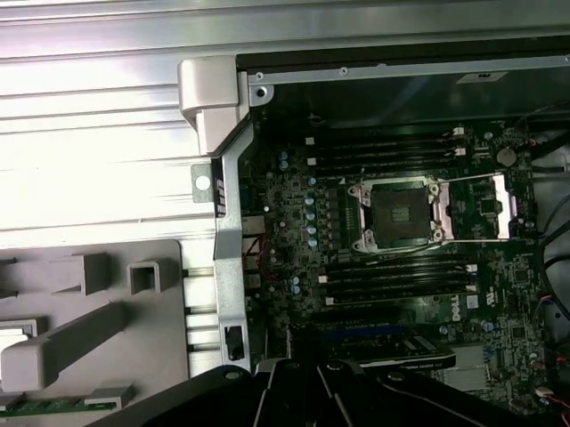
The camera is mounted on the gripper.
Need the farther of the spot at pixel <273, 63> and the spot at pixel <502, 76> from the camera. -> spot at pixel <502, 76>
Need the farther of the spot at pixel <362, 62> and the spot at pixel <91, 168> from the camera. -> spot at pixel <91, 168>
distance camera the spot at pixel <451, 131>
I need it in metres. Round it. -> 0.35
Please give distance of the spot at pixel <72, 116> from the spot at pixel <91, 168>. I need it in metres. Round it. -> 0.06
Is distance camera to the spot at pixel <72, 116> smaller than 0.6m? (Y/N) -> Y.
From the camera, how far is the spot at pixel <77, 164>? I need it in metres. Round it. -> 0.37
